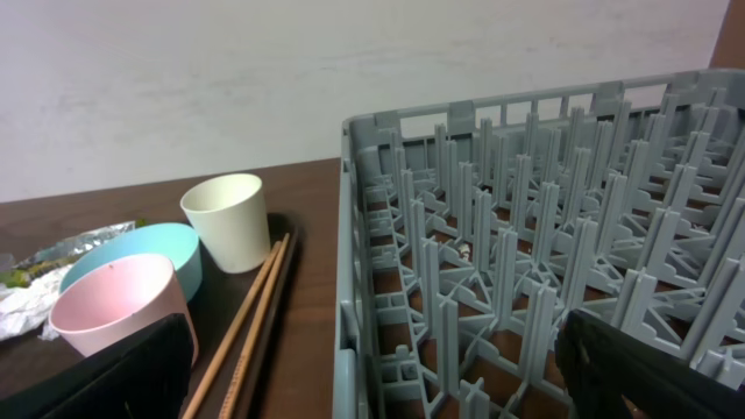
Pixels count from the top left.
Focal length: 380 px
sideways move needed to align with the light-blue bowl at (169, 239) (m)?
0.207 m left, roughly.
I'd like the distance from the camera to the light-blue bowl. Give it in m.
About 0.387 m.
